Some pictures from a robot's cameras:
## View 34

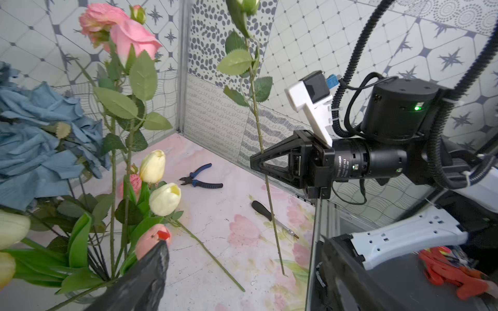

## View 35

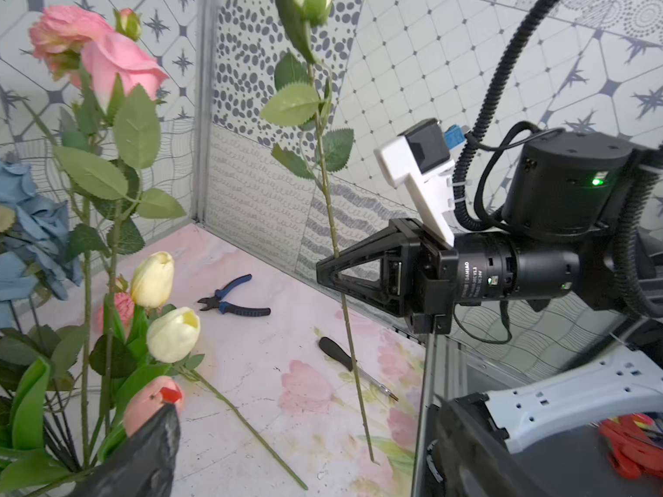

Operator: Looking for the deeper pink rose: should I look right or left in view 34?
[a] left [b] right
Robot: a
